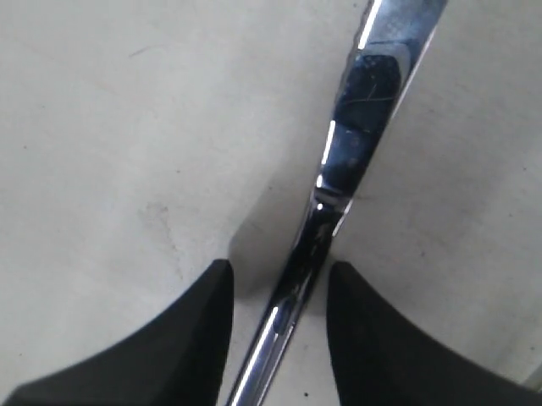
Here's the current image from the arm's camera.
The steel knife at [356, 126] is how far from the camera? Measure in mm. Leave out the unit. 109
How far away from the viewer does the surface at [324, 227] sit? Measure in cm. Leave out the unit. 11.7
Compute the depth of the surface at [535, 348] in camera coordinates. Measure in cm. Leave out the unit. 11.6
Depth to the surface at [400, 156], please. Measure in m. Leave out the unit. 0.109
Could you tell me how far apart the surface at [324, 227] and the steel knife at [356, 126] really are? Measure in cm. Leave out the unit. 2.9
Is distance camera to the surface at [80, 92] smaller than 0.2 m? Yes.
